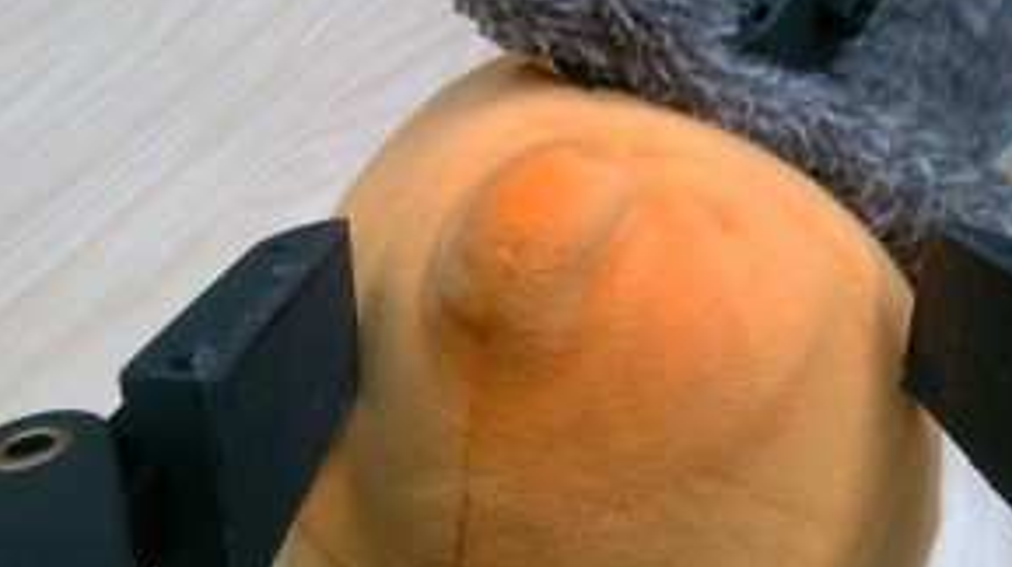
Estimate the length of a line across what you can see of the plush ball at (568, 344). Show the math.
True span: about 6.7 cm
Endpoints: (362, 344), (901, 344)
Apparent span = 901 - 362 = 539 px
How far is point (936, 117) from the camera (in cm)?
14.7
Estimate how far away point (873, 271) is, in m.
0.10
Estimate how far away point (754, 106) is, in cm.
11.6
